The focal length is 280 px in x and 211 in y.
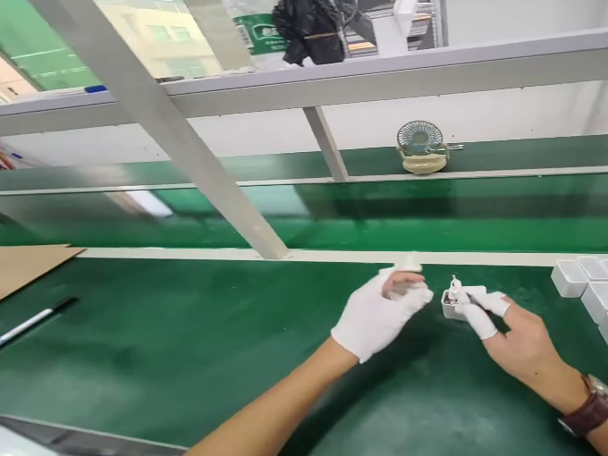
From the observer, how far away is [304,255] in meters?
0.667

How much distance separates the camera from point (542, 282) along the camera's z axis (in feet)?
1.303

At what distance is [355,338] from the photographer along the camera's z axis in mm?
321

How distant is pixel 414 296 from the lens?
305mm

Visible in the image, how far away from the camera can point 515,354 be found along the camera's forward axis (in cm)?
25.5

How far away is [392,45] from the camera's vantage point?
33.7 centimetres

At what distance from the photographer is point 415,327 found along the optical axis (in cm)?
42.6

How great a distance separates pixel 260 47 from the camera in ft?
1.316
